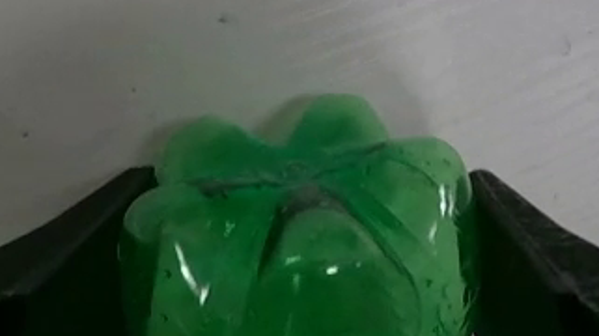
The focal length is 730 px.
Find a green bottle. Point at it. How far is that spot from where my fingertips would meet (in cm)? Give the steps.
Where the fingertips would meet: at (308, 183), depth ≈ 14.9 cm
Green bottle: at (301, 279), depth ≈ 10.4 cm
Ahead = object depth - fingertip depth = 10.4 - 14.9 = -4.5 cm
Right of the fingertips ≈ 0.1 cm
Down from the fingertips ≈ 0.9 cm
Total distance = sqrt(ahead^2 + right^2 + down^2) = sqrt((-4.5)^2 + 0.1^2 + 0.9^2) = 4.6 cm
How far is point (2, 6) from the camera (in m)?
0.133
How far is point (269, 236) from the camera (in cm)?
10.7
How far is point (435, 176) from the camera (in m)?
0.120
